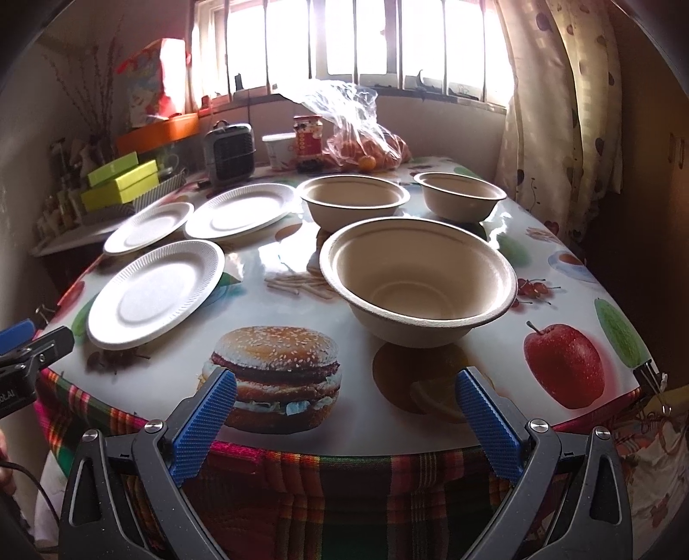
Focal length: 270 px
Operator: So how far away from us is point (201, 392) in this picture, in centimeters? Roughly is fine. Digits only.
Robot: 8
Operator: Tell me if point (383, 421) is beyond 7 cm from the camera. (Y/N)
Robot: Y
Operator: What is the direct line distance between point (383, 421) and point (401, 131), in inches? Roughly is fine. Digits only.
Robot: 32
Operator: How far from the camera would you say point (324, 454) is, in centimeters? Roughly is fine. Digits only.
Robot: 12
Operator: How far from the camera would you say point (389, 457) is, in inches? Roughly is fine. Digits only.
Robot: 5
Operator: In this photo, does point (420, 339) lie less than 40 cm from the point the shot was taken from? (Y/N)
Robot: Y
